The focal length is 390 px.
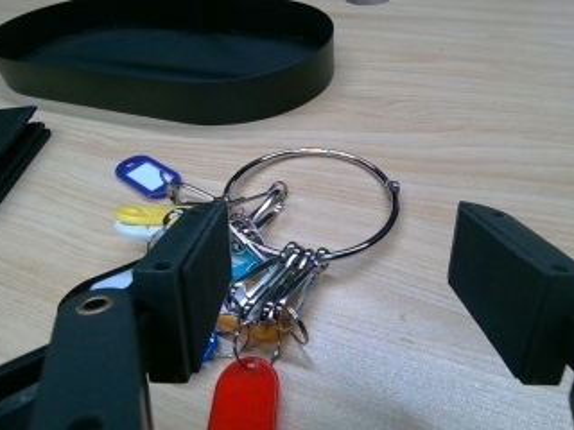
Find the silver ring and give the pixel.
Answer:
(316, 201)

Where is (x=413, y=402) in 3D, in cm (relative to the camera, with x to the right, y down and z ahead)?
(4.1, 6.1, 12.3)

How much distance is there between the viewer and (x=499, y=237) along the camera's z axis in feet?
0.266

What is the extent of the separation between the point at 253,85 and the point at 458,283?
182mm

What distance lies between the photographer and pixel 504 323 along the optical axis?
79 mm

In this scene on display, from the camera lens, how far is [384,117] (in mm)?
246

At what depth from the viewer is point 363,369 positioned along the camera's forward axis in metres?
0.132

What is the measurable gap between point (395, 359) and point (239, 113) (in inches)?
6.97

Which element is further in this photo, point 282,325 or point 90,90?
point 90,90

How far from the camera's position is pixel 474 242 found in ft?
0.294

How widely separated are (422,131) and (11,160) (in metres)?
0.242

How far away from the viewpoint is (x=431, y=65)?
293 millimetres

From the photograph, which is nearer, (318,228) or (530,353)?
(530,353)

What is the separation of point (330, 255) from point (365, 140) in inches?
3.96

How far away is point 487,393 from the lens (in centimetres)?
12.2

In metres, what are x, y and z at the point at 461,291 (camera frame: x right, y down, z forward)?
(0.044, 0.019, 0.096)

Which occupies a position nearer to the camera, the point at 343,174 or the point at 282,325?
the point at 282,325

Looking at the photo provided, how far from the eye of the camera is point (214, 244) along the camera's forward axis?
0.090 meters
